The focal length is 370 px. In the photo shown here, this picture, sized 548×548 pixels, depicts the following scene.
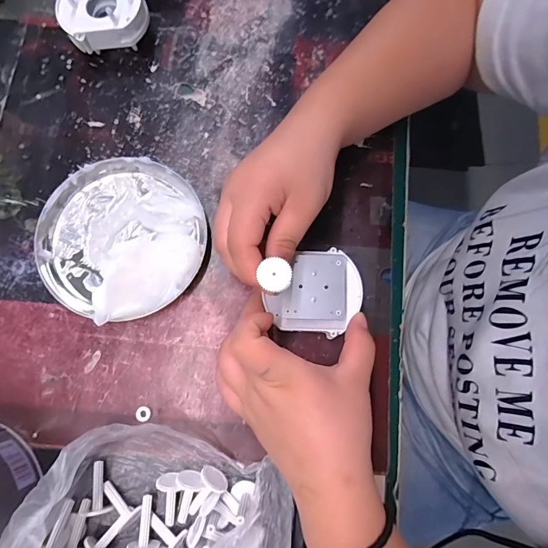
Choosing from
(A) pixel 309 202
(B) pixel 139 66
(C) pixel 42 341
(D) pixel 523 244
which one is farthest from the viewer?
(B) pixel 139 66

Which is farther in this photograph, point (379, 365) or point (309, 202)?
point (379, 365)

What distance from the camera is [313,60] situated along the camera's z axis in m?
0.34

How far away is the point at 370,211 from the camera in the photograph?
30.6 centimetres

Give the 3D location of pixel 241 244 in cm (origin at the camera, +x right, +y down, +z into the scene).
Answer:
(-1.9, -1.8, 21.9)

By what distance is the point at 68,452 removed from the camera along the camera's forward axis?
21.7 centimetres

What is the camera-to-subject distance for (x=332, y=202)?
0.31m

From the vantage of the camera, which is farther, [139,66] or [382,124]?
[139,66]

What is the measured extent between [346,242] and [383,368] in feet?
0.34

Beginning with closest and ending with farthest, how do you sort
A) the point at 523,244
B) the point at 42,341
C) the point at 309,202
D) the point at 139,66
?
the point at 309,202, the point at 523,244, the point at 42,341, the point at 139,66

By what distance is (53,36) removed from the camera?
33.6 centimetres

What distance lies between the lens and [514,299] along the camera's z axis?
0.24 metres

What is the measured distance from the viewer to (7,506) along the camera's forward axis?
9.37 inches

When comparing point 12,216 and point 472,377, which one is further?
point 12,216

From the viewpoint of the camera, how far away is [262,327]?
0.23 metres

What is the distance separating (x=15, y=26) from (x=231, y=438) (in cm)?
40.7

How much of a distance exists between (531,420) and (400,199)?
181 millimetres

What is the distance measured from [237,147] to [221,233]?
121 millimetres

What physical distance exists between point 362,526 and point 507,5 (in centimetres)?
33.4

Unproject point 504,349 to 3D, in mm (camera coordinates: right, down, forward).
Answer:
(157, 52, 253)

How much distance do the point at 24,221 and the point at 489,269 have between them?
0.37 m

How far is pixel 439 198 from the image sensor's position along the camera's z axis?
2.916ft

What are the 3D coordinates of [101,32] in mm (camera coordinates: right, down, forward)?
(-141, -197, 302)
